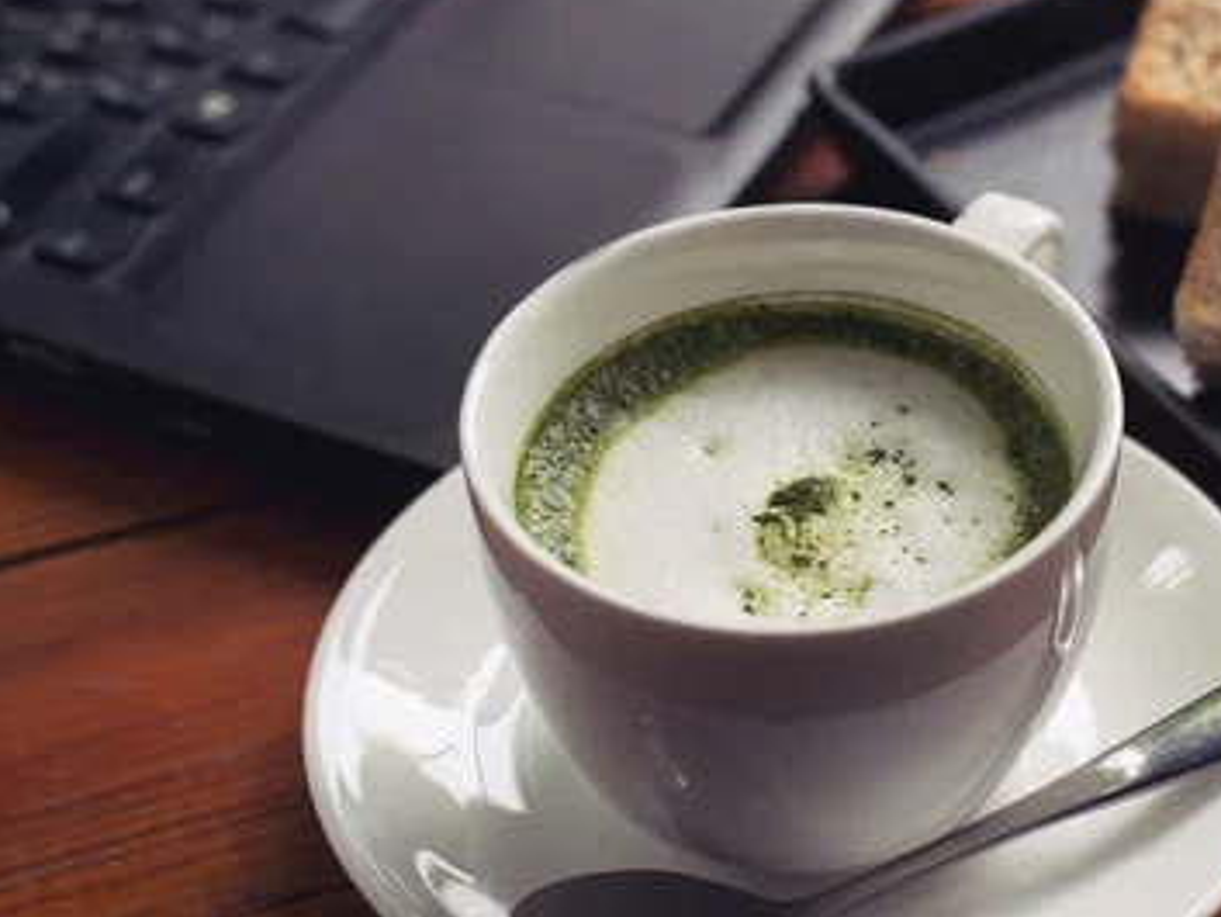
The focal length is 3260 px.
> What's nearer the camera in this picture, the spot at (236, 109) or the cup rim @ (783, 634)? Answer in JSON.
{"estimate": "cup rim @ (783, 634)"}
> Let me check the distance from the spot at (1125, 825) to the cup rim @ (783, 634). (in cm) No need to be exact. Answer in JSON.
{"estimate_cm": 8}
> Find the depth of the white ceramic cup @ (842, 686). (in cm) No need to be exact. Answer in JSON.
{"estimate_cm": 45}
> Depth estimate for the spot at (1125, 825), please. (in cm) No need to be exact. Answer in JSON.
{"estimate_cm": 49}
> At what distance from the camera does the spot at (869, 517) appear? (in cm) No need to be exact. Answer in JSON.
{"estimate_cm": 48}
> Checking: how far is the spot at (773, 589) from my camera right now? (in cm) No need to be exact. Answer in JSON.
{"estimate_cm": 47}
